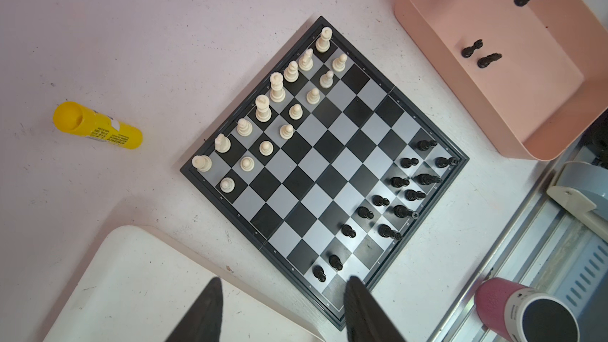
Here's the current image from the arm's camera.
Prompt: For a viewer looking at a mirror reflection of this photo, which item sits on the left-hand side, the tiny cream-white plastic chessmen near 276,87 or the tiny black chessmen near 398,181?
Options: the tiny cream-white plastic chessmen | the tiny black chessmen
Response: the tiny black chessmen

Prompt: From the camera's view, which side of the tiny cream-white plastic chessmen near 276,87 should I push, left or right, to slide it toward the tiny black chessmen near 398,181?
Options: left | right
Response: left

